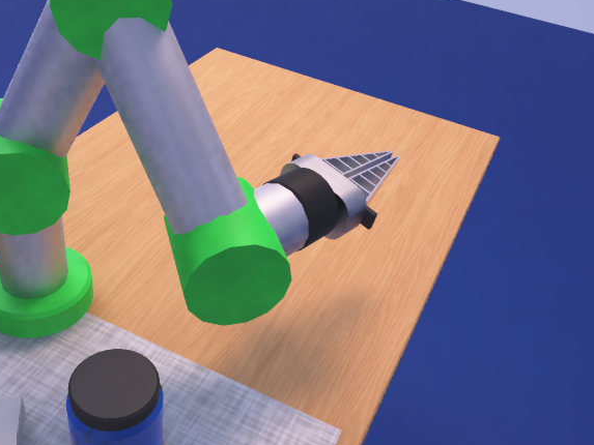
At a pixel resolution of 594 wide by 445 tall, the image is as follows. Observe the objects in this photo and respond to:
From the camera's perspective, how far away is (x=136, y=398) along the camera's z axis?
0.46 m

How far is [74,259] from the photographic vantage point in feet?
2.26

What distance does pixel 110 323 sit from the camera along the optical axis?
673mm

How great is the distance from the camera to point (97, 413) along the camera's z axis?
0.45m

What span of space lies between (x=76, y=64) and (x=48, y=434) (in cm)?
32.4

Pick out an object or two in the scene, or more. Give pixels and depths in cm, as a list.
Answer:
- jar [116, 419]: 44.7 cm

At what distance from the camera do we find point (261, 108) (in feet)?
3.56

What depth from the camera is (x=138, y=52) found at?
0.48m

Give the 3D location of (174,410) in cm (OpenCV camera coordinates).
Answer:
(-11.5, 17.7, 60.3)

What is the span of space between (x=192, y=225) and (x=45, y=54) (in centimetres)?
17.8

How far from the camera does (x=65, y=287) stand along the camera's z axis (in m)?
0.66

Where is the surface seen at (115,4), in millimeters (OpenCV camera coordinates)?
(-134, -161, 469)

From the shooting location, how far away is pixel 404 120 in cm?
111.7

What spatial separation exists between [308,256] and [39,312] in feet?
1.07
